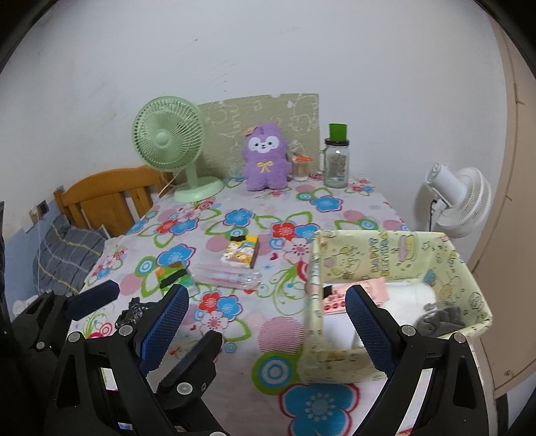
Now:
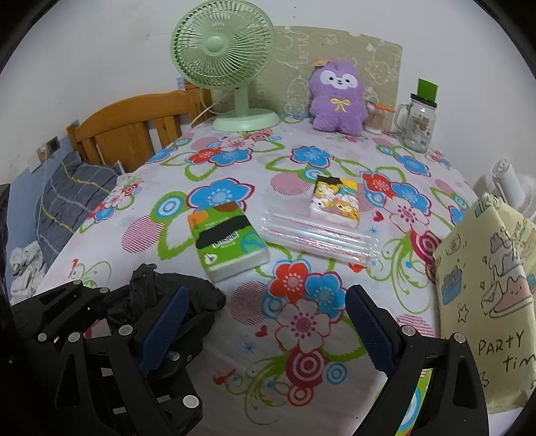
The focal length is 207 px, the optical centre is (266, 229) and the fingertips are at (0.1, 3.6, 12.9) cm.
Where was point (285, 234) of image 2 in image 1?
[206, 277]
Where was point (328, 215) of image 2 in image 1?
[230, 263]
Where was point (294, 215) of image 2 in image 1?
[212, 266]
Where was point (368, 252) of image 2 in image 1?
[257, 281]
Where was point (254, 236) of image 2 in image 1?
[188, 279]
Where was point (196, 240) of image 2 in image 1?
[160, 285]
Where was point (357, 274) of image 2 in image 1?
[249, 295]
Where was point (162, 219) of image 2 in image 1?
[142, 274]
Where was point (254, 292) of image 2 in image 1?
[190, 309]
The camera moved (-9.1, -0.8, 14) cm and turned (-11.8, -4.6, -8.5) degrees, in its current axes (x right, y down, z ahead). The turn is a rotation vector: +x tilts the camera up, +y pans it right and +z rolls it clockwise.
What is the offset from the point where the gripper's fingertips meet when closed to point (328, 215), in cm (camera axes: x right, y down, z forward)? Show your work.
In image 1: (230, 263)
Lens distortion: small
With the camera's turn undone = (230, 263) rotated by (11.8, 4.6, 8.5) degrees = (246, 216)
Parallax in x = 246 - 328 = -82 px
Pixels from centre = 246 - 266 = -20 px
Depth = (focal length · move right - pixels from centre · move ahead) / parallax = (207 · (-9.1) - (-20) · 14) / (-82) = (-1883.7 - (-280)) / (-82) = -1603.7 / (-82) = 19.6 cm
Right of the camera ≈ 6.1 cm
Down from the camera ≈ -1.4 cm
Offset = (right, down, depth) - fingertips = (6.1, -1.4, 19.6) - (0.1, 3.6, 12.9) = (6.0, -5.0, 6.7) cm
If I closed now, would that point be between the fingertips? no
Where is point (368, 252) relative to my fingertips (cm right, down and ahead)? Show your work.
In image 1: (257, 281)
Lens distortion: too large to triangulate
Depth by eye ≈ 16.8 cm
Right of the camera ≈ 9.1 cm
Down from the camera ≈ 2.0 cm
Offset = (right, down, depth) - fingertips = (9.1, 2.0, 16.8) - (0.1, 3.6, 12.9) = (9.0, -1.6, 3.9) cm
If I closed now, would that point be between the fingertips? no
